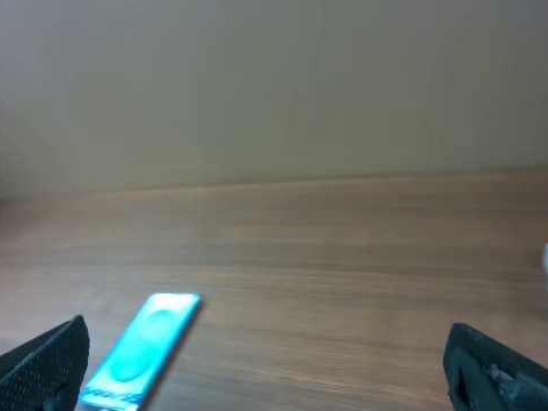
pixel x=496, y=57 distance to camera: 48.1 cm
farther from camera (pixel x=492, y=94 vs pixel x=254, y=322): pixel x=492, y=94
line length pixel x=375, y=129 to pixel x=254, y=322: 34.9 cm
